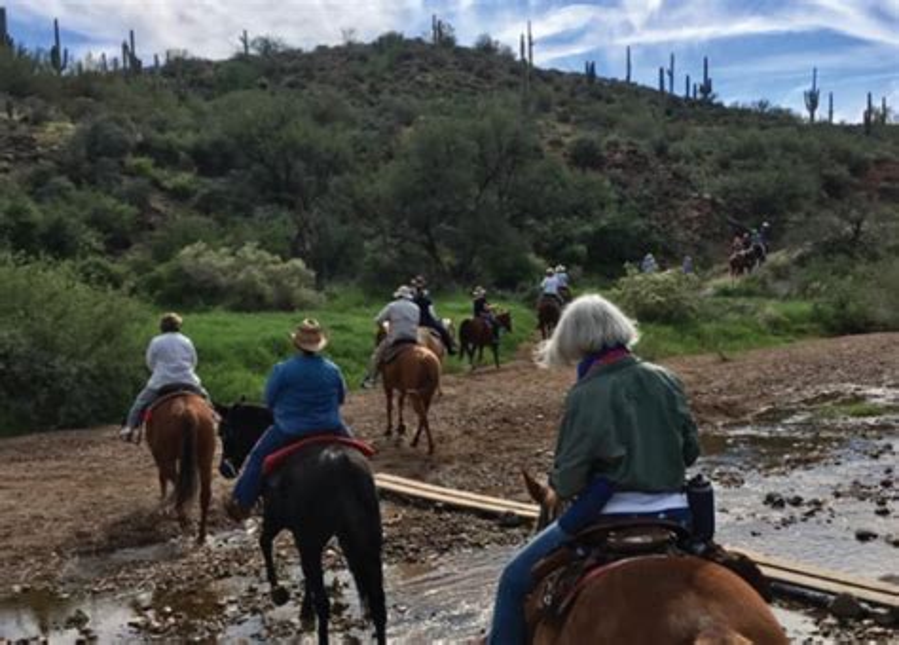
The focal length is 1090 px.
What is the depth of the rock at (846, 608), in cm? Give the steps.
Endpoints: (827, 608), (865, 608)
Physical span: about 28.8 cm
Apparent span = 865 - 827 = 38 px
Distance = focal length * physical span / apparent span = 1090 * 28.8 / 38 = 826.1 cm
